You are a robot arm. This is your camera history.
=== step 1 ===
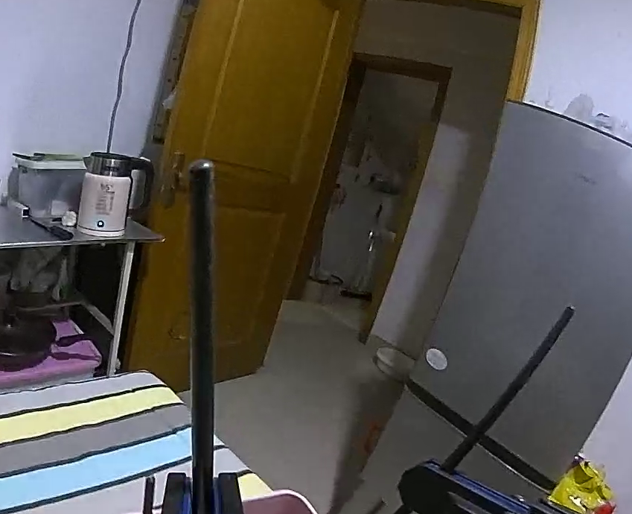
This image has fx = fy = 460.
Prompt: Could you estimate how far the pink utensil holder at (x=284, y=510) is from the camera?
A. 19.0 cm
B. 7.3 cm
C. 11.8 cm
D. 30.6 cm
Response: D

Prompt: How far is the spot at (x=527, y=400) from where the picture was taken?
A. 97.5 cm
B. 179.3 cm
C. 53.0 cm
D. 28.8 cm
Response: A

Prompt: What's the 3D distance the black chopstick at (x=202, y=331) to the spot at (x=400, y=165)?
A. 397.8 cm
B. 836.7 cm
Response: A

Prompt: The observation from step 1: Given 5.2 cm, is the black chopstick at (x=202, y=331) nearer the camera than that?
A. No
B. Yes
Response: A

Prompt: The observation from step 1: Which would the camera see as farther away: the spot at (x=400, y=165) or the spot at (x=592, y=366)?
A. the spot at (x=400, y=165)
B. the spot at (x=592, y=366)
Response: A

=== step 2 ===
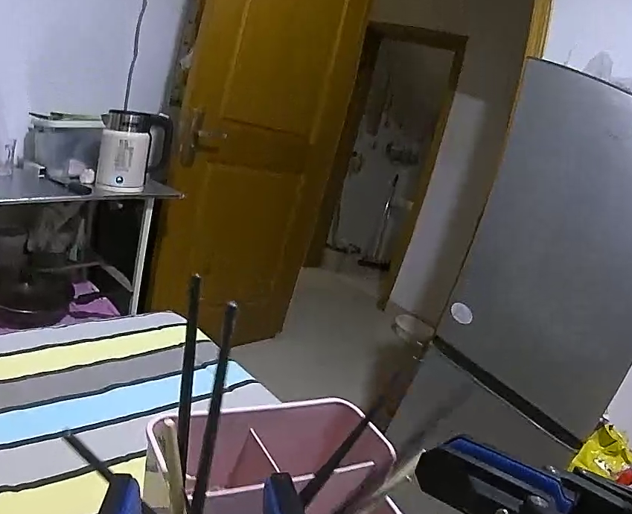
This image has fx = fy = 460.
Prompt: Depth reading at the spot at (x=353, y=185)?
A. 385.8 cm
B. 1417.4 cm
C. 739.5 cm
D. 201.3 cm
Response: A

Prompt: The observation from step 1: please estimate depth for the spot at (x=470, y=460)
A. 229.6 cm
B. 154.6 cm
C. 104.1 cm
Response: C

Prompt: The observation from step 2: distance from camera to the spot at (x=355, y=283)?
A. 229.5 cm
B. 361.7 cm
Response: B

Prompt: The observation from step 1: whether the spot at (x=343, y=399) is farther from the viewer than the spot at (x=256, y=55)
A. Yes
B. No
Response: A

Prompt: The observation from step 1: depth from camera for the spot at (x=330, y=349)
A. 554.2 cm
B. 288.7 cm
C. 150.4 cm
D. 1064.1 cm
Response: B

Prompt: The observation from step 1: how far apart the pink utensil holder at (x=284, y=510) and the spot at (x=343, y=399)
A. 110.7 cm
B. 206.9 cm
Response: B

